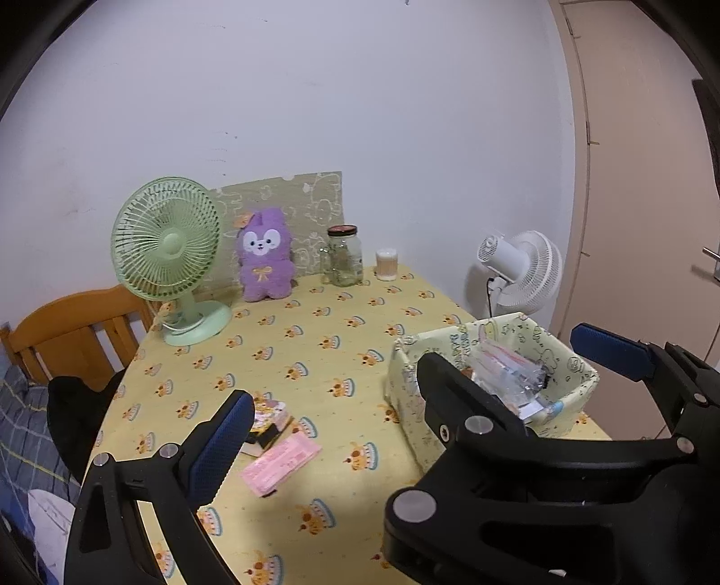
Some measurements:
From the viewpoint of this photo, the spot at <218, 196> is 0.58 m away.
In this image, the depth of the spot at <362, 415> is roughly 0.33 m.
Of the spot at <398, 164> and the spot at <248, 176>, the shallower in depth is the spot at <248, 176>.
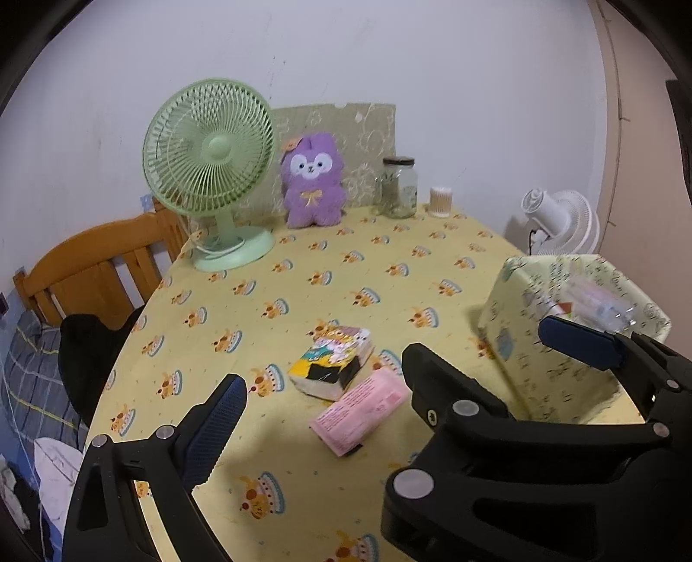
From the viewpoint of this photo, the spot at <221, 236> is 0.46 m away.
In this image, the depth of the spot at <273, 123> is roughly 0.34 m.
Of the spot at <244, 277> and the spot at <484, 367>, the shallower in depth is the spot at <484, 367>.
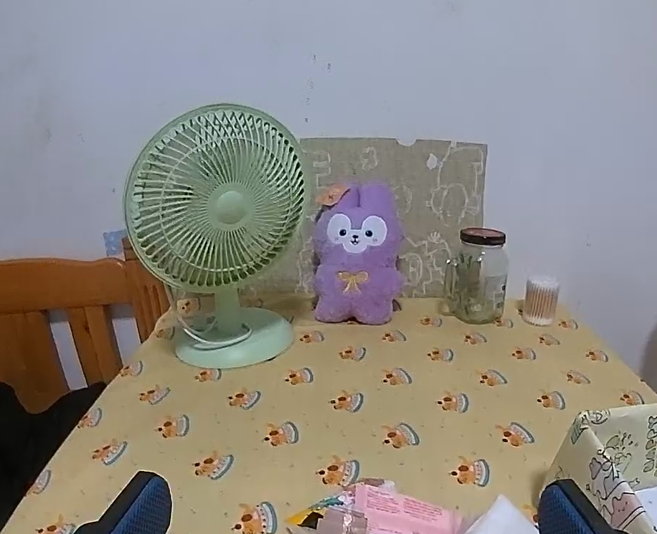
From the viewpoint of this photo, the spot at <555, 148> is 0.69 m away.
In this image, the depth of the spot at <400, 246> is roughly 0.75 m.
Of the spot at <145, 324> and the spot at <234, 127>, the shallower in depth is the spot at <234, 127>.
